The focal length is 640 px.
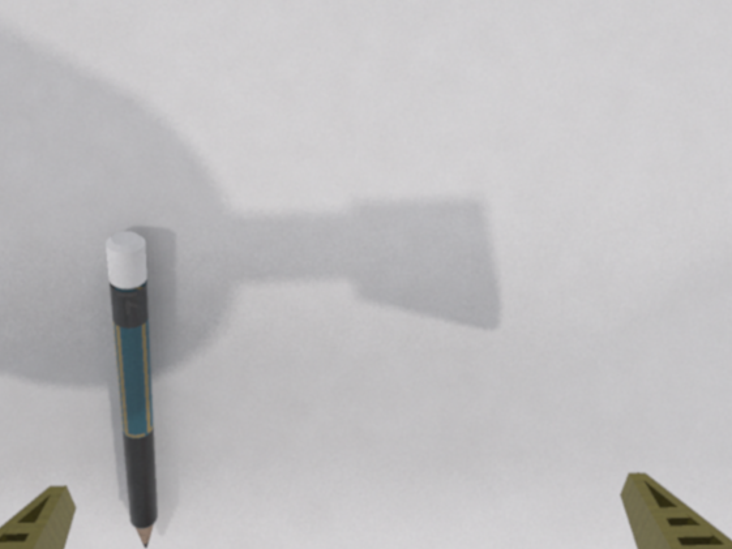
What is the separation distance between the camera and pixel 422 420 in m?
0.165

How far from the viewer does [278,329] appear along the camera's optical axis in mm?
145

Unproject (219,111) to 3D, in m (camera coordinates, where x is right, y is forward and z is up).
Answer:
(-0.027, 0.115, 0.030)

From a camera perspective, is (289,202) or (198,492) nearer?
(289,202)

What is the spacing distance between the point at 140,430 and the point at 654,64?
13.5 cm

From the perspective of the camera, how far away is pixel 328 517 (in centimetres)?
18.6

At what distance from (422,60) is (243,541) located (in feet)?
0.489

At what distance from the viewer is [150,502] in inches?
6.65

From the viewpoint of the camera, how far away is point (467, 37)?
0.360 ft

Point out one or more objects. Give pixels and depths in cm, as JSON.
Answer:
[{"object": "pen", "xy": [133, 374], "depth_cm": 14.1}]

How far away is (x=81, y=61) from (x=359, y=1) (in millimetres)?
49

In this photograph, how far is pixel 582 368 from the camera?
156 millimetres

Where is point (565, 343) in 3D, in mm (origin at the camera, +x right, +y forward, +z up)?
(47, 152, -16)

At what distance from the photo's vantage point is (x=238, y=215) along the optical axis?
128mm

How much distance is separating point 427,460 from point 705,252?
0.284ft

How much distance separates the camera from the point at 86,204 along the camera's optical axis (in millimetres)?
125

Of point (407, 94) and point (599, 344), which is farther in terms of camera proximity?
point (599, 344)
